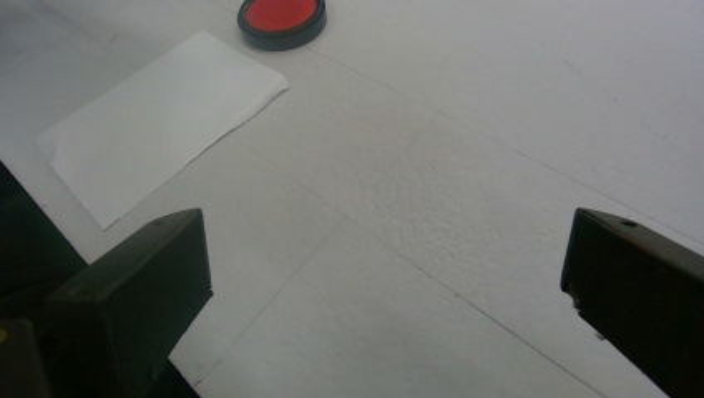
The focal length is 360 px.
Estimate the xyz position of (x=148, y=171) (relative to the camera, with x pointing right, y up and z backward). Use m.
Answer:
(-0.127, 0.017, -0.225)

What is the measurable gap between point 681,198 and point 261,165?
0.748ft

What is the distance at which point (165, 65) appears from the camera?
0.274m

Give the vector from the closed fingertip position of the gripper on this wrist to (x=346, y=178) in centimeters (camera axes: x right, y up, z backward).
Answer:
(-1.2, 1.8, -9.7)

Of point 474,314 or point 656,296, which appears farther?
point 474,314

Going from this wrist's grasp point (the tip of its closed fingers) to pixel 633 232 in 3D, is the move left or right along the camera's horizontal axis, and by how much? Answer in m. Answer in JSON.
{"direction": "right", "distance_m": 0.051}

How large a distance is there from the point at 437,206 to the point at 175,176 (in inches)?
6.21

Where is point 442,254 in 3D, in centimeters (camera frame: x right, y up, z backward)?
(4.6, -2.8, -18.1)

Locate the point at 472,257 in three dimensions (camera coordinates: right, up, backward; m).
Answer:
(0.060, -0.030, -0.179)

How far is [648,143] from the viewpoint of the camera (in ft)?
0.662

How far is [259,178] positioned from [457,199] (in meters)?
0.114

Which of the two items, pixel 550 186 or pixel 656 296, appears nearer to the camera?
pixel 656 296

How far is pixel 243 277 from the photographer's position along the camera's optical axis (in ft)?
0.606

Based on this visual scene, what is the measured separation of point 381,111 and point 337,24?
99 mm

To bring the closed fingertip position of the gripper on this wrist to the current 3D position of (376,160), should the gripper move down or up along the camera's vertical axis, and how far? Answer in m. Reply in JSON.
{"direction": "up", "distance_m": 0.029}

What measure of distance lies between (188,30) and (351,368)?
0.285 m

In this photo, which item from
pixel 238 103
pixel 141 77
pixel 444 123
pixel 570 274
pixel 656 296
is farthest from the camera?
pixel 141 77

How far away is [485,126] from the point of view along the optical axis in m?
0.218

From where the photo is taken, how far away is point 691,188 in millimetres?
186

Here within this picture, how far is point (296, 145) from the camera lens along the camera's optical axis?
0.225m

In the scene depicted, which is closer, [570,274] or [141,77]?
[570,274]

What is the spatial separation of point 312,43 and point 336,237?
16.0 cm

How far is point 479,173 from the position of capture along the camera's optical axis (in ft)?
0.664

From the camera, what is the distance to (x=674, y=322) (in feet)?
0.213

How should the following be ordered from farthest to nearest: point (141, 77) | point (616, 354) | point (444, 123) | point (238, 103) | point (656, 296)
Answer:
point (141, 77) → point (238, 103) → point (444, 123) → point (616, 354) → point (656, 296)

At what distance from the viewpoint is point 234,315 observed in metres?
0.176

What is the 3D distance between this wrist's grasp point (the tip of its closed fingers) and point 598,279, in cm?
5.8
